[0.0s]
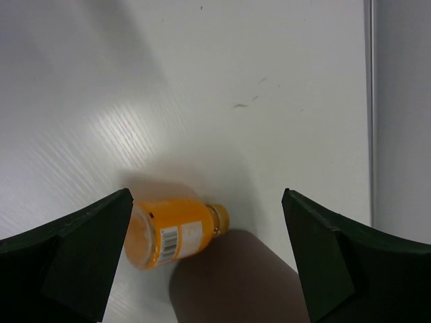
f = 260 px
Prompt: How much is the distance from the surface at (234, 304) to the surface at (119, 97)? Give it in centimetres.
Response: 22.9cm.

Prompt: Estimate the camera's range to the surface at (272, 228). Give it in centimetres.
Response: 43.1cm.

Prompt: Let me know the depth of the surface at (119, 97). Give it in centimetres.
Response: 23.9cm.

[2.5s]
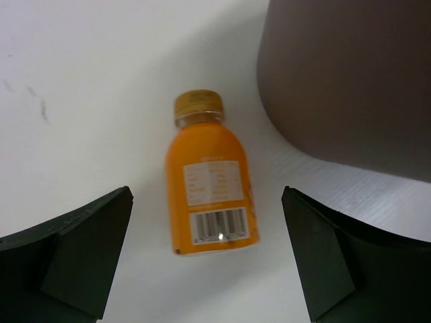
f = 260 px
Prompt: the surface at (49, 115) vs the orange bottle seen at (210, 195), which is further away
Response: The surface at (49, 115).

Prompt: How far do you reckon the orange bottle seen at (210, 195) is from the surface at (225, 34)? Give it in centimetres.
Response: 14.9cm.

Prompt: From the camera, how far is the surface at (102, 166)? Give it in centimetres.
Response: 23.5cm.

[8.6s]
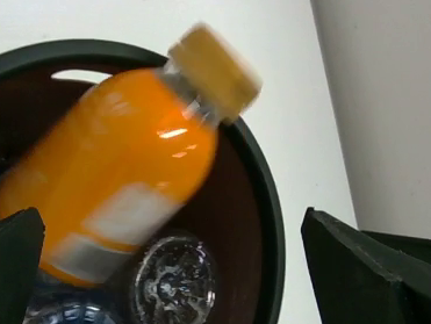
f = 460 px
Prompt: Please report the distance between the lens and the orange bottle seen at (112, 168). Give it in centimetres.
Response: 18.5cm.

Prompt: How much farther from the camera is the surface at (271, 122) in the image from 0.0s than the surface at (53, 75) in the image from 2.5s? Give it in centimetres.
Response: 10.7cm.

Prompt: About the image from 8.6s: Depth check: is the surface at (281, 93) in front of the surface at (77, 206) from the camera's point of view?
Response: Nope.

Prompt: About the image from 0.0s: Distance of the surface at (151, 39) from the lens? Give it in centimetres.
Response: 23.3cm.

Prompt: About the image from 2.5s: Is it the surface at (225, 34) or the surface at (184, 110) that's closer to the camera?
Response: The surface at (184, 110).

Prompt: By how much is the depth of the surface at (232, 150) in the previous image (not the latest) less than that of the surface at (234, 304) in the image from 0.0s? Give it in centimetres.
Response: 8.3cm.

